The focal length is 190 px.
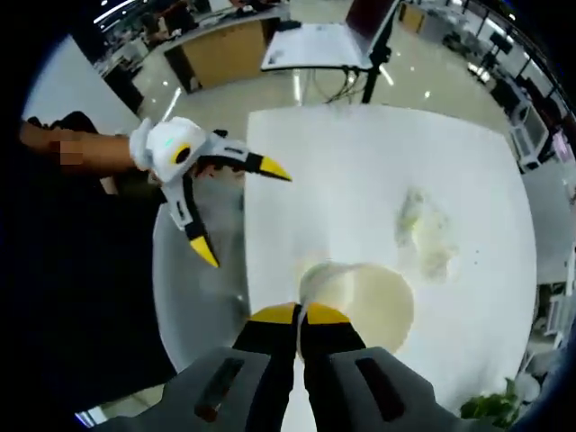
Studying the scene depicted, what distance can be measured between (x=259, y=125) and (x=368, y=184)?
12.67 inches

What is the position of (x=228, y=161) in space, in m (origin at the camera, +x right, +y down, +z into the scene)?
(-0.094, -0.078, 0.240)

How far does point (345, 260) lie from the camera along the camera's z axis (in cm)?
37.3

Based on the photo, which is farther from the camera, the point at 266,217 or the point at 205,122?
the point at 205,122

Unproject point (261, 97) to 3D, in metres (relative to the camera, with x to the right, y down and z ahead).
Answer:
(-0.326, -1.116, 1.477)

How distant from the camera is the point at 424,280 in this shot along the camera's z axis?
35.0 centimetres

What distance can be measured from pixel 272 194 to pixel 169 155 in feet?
0.886

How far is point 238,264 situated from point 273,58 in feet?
1.683

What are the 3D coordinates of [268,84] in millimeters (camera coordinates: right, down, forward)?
(-278, -1325, 1519)

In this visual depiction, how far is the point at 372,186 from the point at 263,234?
0.265m

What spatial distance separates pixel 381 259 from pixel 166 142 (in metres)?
0.413

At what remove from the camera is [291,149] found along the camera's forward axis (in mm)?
442

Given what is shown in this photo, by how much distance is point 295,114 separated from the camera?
471mm

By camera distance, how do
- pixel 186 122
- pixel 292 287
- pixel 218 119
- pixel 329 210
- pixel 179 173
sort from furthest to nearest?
pixel 218 119 → pixel 329 210 → pixel 292 287 → pixel 179 173 → pixel 186 122

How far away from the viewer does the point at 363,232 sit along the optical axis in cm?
38.5

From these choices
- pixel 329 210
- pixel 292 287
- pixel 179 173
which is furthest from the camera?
pixel 329 210

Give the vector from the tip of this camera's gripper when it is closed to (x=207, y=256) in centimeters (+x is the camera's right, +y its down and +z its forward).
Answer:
(-12.6, -0.8, 9.6)

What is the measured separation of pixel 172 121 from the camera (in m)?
0.162

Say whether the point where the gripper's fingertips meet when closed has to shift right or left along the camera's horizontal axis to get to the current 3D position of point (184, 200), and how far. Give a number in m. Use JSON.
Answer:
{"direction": "left", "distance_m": 0.157}

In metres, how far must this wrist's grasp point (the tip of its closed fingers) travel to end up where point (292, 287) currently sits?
0.253

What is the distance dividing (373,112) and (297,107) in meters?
0.222

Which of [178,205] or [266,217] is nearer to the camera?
[178,205]

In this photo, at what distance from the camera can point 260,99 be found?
1.472 meters

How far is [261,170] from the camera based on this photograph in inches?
9.73

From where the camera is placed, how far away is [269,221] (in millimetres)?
401

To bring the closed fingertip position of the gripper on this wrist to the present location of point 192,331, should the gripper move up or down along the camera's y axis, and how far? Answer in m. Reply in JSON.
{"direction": "down", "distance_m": 0.154}

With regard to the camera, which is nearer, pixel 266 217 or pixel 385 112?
pixel 266 217
